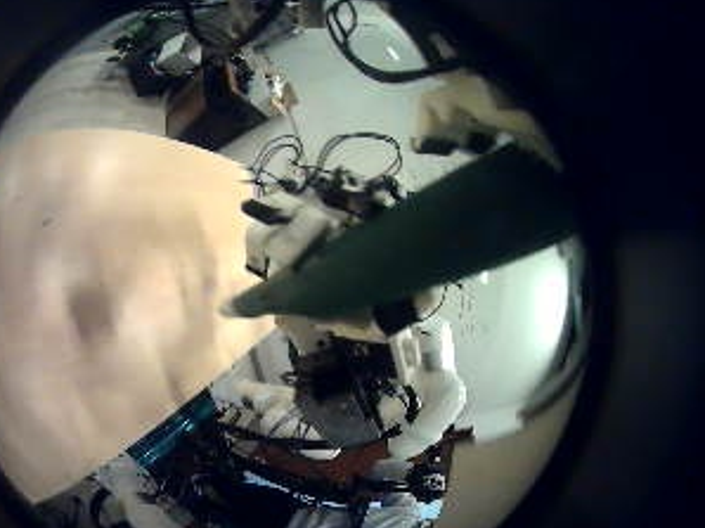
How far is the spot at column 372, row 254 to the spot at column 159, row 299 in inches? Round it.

18 in

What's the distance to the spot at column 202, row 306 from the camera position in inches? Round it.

14 in

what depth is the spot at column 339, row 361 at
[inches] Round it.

4 in

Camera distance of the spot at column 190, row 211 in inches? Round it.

14 in

